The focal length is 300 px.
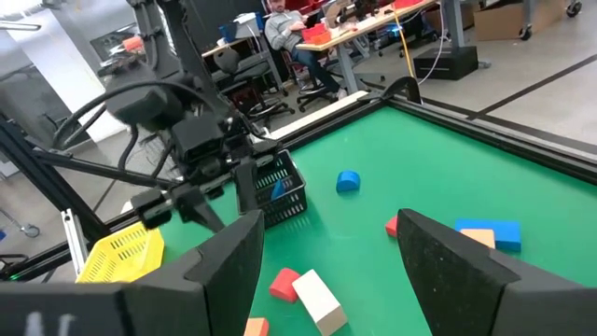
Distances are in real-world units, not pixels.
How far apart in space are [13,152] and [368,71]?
3.464 m

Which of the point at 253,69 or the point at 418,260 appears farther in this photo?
the point at 253,69

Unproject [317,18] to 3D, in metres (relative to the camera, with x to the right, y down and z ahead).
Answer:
(0.170, -1.490, 2.951)

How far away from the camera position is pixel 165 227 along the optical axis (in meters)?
0.602

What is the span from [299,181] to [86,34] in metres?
5.053

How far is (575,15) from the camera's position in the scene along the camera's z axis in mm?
2810

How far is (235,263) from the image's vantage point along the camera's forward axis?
73mm

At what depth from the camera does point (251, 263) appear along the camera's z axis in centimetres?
8.7

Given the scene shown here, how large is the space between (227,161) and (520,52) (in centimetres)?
313.1

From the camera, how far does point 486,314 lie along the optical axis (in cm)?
6.1

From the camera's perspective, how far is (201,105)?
13.46 inches

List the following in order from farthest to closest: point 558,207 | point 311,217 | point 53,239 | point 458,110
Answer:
point 53,239 → point 458,110 → point 311,217 → point 558,207

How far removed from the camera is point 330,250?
1.272 feet

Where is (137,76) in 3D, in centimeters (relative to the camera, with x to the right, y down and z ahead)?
(-17.6, -10.1, 32.4)

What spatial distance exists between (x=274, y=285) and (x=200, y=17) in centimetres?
411.8

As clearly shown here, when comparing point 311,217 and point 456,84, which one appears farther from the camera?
point 456,84

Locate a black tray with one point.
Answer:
(275, 190)

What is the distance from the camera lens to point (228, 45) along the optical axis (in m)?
3.759
